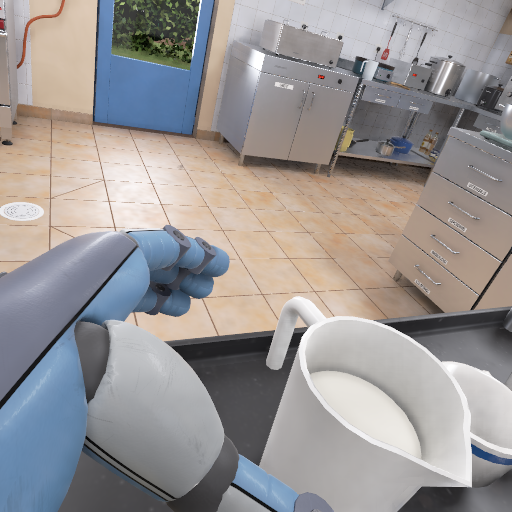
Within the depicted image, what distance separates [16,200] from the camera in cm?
206.2

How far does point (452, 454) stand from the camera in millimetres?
174

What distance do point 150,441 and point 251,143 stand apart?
3314 millimetres

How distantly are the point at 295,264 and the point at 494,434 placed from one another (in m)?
1.929

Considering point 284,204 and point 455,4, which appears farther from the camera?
point 455,4

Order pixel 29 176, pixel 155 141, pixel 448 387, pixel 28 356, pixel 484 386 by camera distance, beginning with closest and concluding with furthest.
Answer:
pixel 28 356 < pixel 448 387 < pixel 484 386 < pixel 29 176 < pixel 155 141

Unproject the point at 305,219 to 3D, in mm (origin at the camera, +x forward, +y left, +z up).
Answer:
(2781, -344, 254)

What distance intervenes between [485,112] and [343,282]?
2.774 m

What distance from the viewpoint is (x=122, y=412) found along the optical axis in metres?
0.073

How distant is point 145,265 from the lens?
0.110m

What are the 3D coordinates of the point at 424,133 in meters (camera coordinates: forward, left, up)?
(4.789, -2.016, 1.466)

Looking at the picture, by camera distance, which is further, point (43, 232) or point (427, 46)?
point (427, 46)

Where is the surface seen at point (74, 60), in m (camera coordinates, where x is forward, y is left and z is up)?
(3.059, 1.387, 1.494)

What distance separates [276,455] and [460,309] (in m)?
1.945

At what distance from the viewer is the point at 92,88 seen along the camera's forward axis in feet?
10.530

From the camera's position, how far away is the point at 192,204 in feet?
8.323

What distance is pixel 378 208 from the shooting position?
335.9 centimetres

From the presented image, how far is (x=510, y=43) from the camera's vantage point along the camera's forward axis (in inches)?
168.48

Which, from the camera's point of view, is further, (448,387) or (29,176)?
(29,176)

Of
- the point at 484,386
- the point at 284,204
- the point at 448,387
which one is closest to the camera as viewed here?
the point at 448,387

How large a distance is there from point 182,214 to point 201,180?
608 mm

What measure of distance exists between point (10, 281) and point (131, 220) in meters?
2.202

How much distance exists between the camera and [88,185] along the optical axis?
2405mm
